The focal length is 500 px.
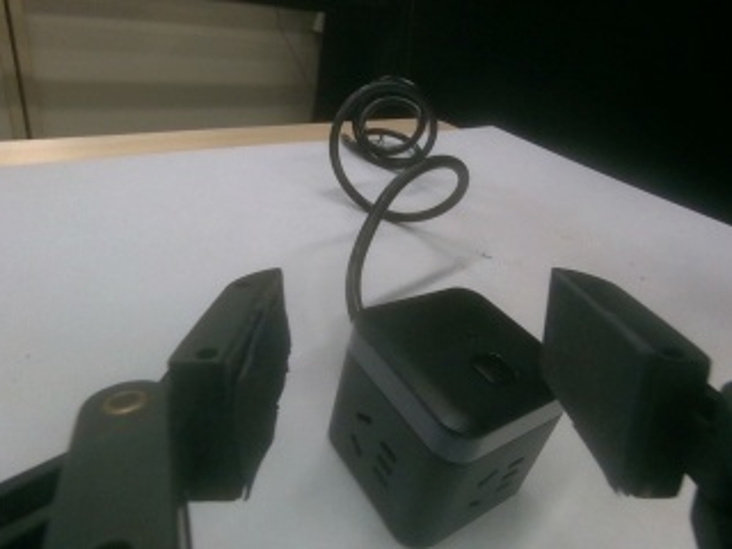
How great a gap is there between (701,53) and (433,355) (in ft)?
2.46

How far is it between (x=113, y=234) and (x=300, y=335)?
129mm

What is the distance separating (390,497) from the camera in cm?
15.9

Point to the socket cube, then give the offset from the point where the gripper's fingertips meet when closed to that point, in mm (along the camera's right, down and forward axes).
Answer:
(440,410), offset (10, 29, 21)

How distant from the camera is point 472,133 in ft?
2.05

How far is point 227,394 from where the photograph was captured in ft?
0.22

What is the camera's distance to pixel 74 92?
50.91 inches

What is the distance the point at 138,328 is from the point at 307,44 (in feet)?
5.48

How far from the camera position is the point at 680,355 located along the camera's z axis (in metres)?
0.07

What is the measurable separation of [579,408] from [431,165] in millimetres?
199

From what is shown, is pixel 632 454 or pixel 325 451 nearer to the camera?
pixel 632 454

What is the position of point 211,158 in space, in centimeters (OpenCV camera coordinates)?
(-12.2, -9.2, 39.4)

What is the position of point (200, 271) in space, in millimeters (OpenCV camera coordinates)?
(-89, -2, 268)

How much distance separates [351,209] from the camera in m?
0.37

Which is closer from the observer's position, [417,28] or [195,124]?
[417,28]

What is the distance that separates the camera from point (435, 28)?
3.681ft

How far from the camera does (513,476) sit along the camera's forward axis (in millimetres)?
169

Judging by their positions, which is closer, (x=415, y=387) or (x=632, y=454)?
(x=632, y=454)
